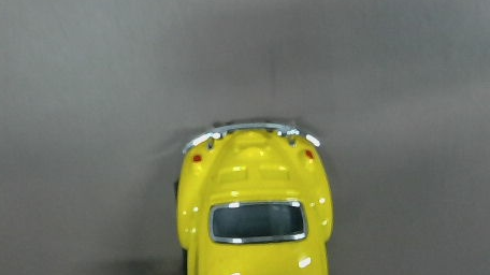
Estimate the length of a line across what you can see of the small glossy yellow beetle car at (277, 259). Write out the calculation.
Actual size: about 4.0 cm
Edges: (187, 259), (326, 259)
Size in the image = 326 - 187 = 139 px
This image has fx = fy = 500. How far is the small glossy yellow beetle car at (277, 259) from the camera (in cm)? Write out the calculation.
Distance = focal length * actual size / size in the image = 500 * 4.0 / 139 = 14.4 cm
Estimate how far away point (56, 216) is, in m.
0.162
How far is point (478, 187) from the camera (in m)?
0.172
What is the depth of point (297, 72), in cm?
15.8
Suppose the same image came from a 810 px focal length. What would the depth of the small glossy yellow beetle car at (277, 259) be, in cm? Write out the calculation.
Distance = focal length * actual size / size in the image = 810 * 4.0 / 139 = 23.3 cm
